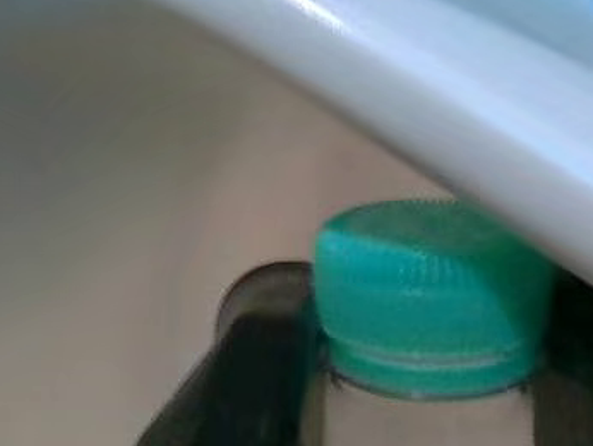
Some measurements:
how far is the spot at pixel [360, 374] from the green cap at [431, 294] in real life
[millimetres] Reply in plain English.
Just about 13 mm.
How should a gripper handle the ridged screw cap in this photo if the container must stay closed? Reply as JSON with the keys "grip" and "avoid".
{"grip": "hold it gently and evenly from the sides", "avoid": "twisting the cap or squeezing it hard"}
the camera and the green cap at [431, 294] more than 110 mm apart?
No
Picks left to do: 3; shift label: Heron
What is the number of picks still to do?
3 picks
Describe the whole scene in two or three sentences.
A close-up shows a green ridged cap with dark parts on either side of it. A smooth, pale edge cuts diagonally across the upper right. The background is a blurry, plain beige and grey surface.
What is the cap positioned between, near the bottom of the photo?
It is between dark, finger-like parts on its left and right.
